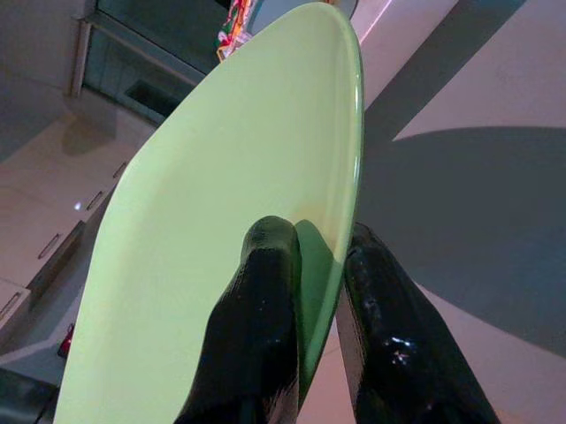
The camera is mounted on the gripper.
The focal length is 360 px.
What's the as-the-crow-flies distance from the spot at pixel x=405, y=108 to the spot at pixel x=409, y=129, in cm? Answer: 2.0 cm
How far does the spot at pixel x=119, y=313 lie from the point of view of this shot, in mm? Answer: 215 mm from the camera.
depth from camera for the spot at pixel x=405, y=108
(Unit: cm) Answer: Roughly 28.2 cm.
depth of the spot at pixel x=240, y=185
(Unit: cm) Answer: Around 15.9 cm.
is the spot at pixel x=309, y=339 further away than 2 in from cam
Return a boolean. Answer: True
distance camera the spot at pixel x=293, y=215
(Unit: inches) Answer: Close to 4.6 in.
